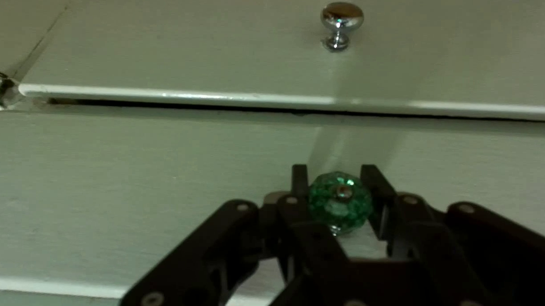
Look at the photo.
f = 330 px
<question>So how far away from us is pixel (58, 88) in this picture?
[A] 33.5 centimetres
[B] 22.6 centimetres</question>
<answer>B</answer>
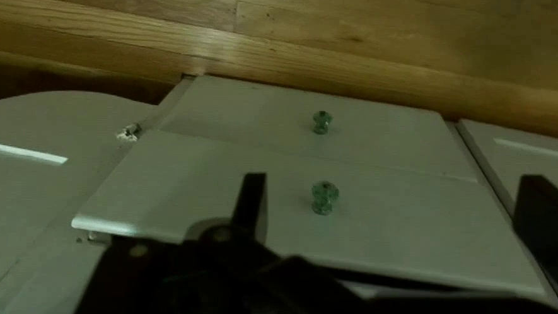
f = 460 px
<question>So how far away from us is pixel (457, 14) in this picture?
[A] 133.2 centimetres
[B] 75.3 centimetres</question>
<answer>B</answer>
